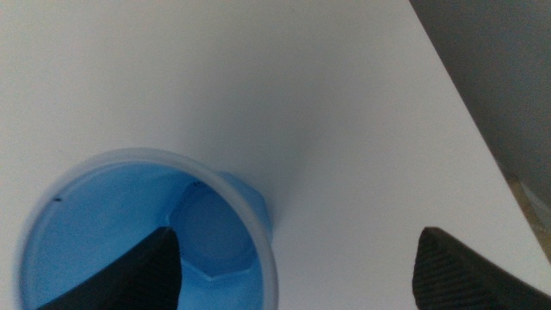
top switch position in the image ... not in frame
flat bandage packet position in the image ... not in view
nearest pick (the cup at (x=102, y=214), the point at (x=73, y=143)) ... the cup at (x=102, y=214)
